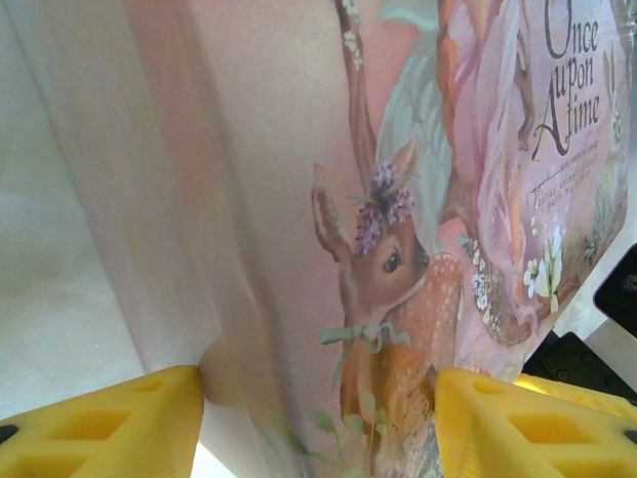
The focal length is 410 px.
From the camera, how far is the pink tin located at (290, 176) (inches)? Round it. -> 2 inches
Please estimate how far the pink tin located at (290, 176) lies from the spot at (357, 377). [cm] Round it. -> 4 centimetres
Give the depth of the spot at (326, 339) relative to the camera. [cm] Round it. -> 7 centimetres
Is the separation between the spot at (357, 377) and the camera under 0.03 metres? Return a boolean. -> False
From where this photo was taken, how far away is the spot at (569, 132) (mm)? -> 142 millimetres
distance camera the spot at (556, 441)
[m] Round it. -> 0.07 metres
